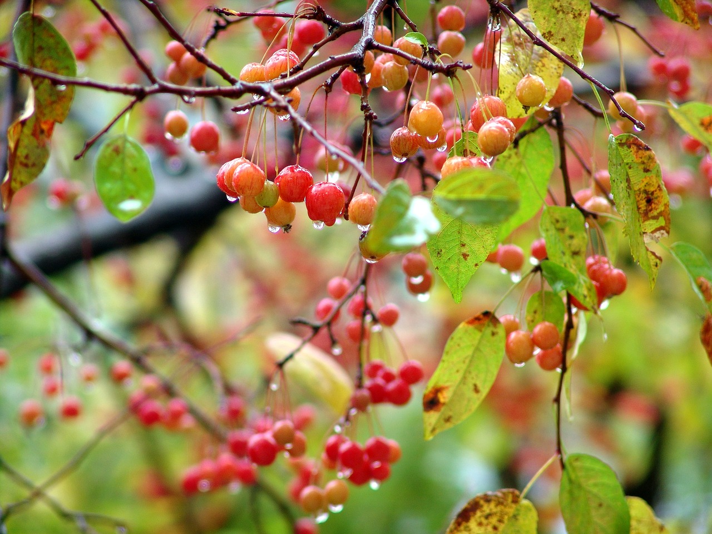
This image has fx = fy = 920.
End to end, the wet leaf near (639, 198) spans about 4.6 centimeters.
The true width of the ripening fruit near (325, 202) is 1.1 centimeters.
